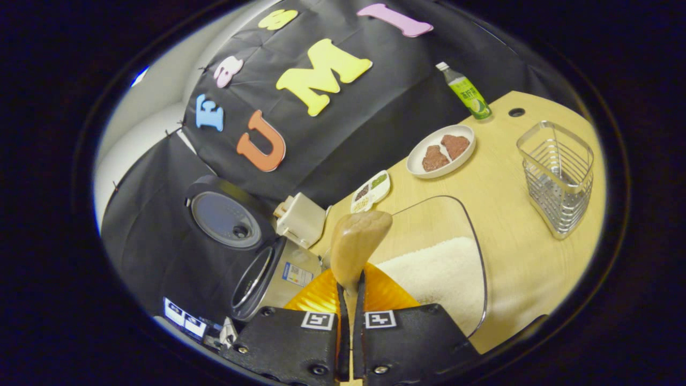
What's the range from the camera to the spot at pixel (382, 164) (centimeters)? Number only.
67.3
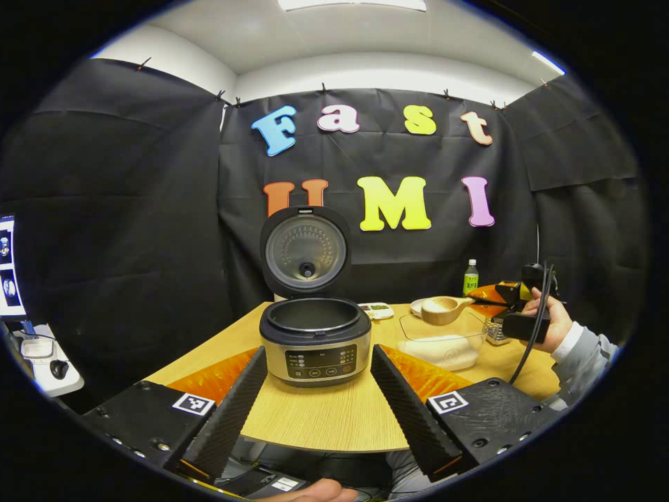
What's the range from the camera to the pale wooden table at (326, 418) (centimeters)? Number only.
26.5
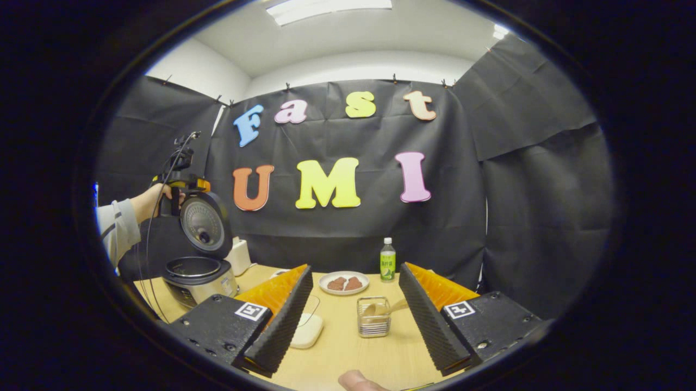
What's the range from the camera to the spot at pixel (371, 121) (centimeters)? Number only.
91.3
